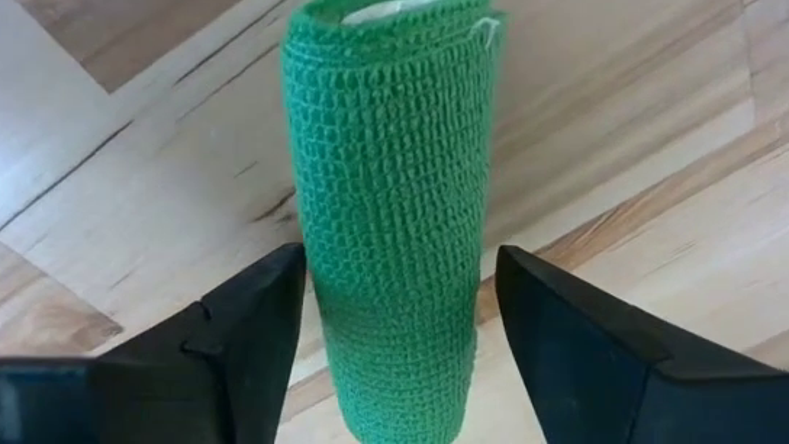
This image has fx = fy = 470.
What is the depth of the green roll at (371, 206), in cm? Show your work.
Actual span ≈ 3.7 cm
Endpoints: (296, 200), (484, 217)
Span in pixels = √((484 - 296)² + (217 - 200)²) = 189 px
Depth = focal length · actual span / span in pixels = 470 · 3.7 / 189 = 9.2 cm
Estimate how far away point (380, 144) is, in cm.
7.6
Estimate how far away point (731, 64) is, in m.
0.10
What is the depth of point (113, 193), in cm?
9.4
